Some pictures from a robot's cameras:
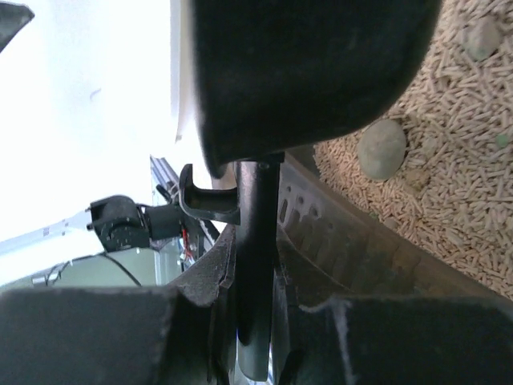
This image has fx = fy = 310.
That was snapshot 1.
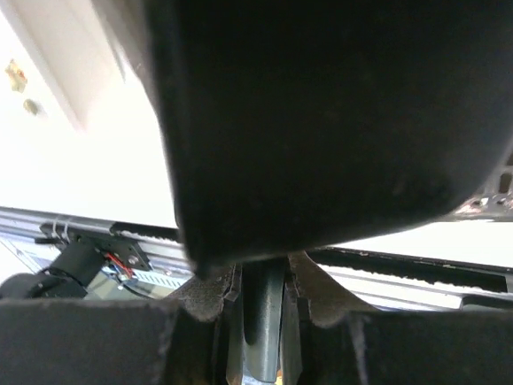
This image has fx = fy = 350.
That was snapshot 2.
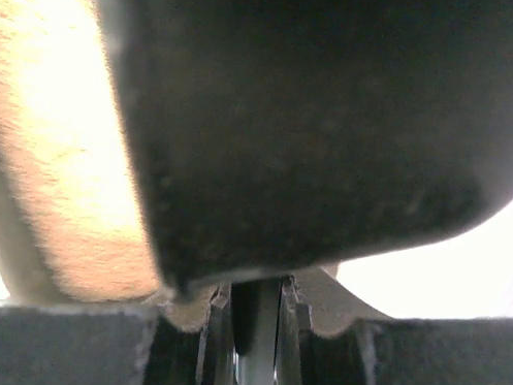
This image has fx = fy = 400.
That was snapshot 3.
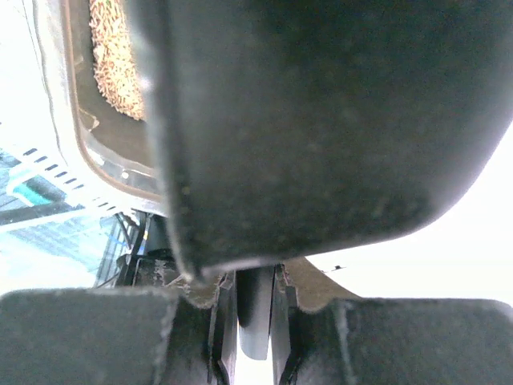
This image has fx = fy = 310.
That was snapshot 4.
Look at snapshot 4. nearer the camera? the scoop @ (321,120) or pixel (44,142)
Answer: scoop @ (321,120)
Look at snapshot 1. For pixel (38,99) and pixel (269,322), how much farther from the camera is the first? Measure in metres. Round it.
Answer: 0.55
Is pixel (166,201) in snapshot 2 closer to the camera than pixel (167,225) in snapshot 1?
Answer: Yes.
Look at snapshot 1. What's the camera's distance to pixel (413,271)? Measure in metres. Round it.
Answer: 0.09
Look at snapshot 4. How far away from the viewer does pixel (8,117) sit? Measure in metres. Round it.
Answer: 0.26
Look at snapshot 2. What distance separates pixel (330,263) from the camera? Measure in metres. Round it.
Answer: 0.37
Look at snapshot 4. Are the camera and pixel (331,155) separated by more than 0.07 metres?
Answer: No.
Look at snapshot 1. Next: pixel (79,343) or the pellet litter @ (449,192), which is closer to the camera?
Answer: pixel (79,343)
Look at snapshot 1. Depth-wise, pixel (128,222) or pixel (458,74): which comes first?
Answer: pixel (458,74)
